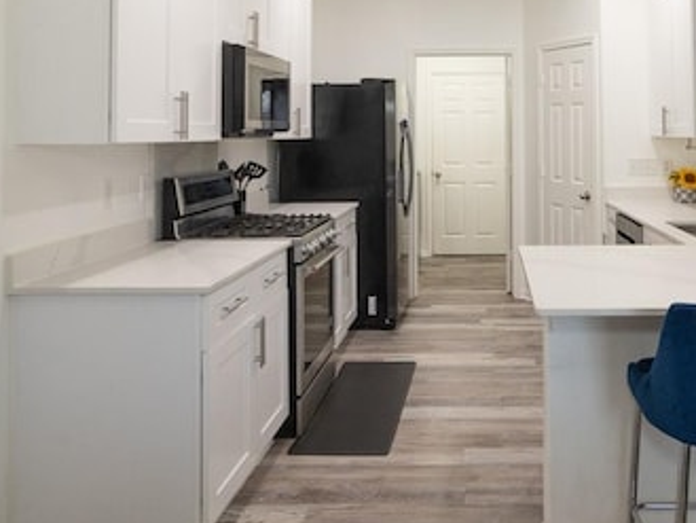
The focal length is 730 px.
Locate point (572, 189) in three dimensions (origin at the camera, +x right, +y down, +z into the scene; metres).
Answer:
(1.73, -0.55, 5.42)

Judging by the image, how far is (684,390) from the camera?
1.72 metres

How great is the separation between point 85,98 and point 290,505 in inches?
63.0

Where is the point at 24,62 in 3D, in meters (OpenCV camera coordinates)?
(-1.00, -0.63, 2.39)

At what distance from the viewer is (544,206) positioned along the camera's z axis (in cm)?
576

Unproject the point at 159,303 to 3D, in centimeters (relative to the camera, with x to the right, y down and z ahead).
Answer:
(-57, 12, 237)

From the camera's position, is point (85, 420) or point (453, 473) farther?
point (453, 473)

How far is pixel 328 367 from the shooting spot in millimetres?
3998

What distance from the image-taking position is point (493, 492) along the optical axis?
9.20 feet

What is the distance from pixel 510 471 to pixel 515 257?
3373 millimetres

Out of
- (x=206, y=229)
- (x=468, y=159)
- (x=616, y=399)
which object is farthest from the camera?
(x=468, y=159)

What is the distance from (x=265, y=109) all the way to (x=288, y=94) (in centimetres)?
45

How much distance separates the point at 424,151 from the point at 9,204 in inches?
259

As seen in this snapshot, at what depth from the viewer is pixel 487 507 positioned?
2693 mm

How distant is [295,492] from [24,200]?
143 cm

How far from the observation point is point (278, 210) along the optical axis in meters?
4.84

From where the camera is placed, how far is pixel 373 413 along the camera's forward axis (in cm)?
368

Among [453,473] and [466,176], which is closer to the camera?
[453,473]

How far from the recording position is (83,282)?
2.49 meters

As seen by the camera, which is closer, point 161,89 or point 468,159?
point 161,89

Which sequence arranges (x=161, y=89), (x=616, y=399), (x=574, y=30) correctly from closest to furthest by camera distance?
(x=616, y=399), (x=161, y=89), (x=574, y=30)

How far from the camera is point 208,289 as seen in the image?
92.6 inches

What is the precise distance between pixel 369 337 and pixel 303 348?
1.74 meters
